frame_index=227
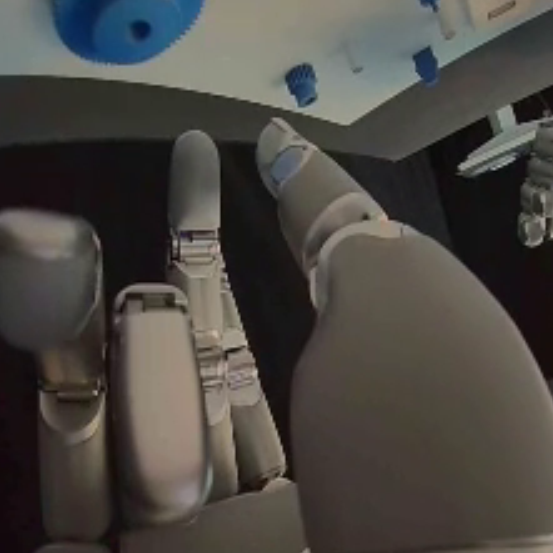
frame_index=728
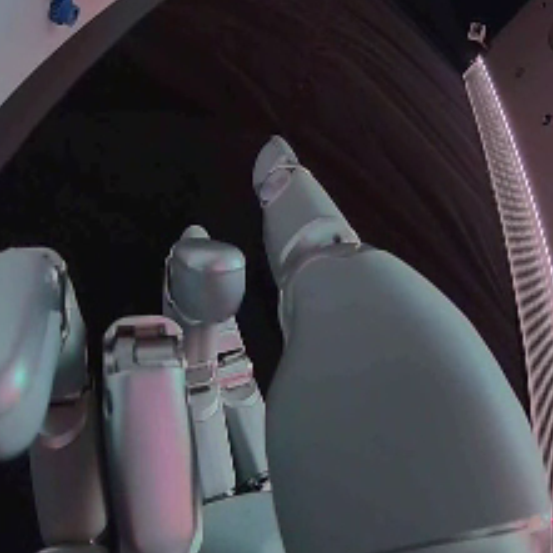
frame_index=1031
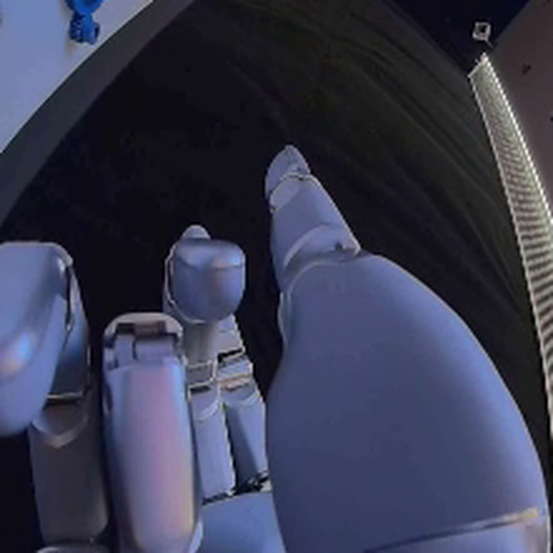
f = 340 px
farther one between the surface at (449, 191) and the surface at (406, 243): the surface at (449, 191)
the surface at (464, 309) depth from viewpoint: 107 cm
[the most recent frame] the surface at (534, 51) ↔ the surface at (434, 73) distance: 101 cm
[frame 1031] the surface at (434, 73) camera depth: 207 cm
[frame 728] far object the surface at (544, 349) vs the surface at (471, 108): the surface at (471, 108)
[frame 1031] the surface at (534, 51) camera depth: 202 cm
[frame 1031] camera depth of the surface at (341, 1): 179 cm
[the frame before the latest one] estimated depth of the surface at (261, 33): 115 cm
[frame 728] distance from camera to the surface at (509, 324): 133 cm
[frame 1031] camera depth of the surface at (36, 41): 19 cm
